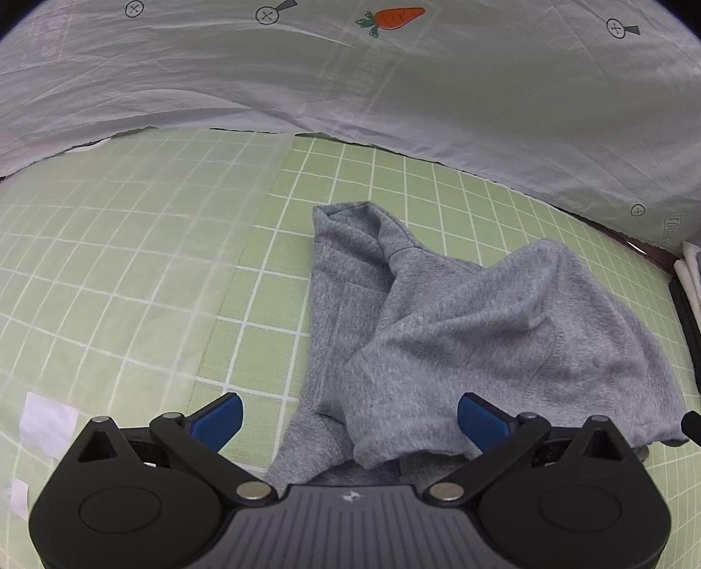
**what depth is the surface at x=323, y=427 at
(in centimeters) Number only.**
17.2

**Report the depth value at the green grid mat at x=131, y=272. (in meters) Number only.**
0.217

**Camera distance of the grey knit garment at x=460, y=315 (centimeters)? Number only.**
16.2

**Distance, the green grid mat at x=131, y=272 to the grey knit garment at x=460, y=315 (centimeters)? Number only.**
24.1

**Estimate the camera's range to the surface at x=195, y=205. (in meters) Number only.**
0.265

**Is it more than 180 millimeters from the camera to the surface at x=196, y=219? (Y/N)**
Y

